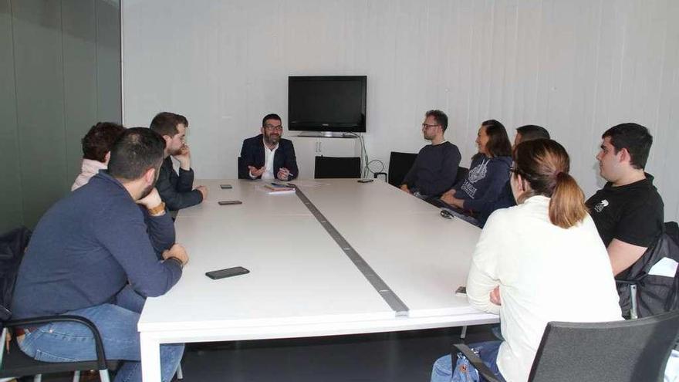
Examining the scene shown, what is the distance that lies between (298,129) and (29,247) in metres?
5.04

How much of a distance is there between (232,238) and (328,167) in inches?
130

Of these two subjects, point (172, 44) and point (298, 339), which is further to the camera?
point (172, 44)

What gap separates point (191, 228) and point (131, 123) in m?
4.36

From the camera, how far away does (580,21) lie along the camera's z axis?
16.9ft

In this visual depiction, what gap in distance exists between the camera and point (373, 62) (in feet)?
22.5

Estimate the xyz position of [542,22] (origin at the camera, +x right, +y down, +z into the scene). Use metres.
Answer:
(2.15, -1.78, 5.66)

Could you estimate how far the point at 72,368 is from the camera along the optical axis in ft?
6.12

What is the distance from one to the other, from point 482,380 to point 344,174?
14.1ft

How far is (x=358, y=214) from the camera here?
339 centimetres

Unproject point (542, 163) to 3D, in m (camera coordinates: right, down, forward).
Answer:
(0.65, -0.09, 1.72)

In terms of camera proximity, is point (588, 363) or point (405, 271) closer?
point (588, 363)

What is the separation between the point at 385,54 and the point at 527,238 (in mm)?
5586

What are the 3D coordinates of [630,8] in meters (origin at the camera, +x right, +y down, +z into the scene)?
(2.45, -1.53, 4.51)

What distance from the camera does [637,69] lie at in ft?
14.4

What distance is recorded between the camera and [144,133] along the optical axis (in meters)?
2.05

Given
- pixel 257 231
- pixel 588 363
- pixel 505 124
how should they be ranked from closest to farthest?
1. pixel 588 363
2. pixel 257 231
3. pixel 505 124

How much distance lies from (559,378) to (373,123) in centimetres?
577

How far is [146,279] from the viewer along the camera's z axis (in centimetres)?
179

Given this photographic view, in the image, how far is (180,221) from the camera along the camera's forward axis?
10.2 feet

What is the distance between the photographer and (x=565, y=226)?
5.16 ft

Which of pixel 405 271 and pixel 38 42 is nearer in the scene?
pixel 405 271

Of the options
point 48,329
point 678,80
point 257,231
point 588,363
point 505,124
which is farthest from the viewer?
point 505,124
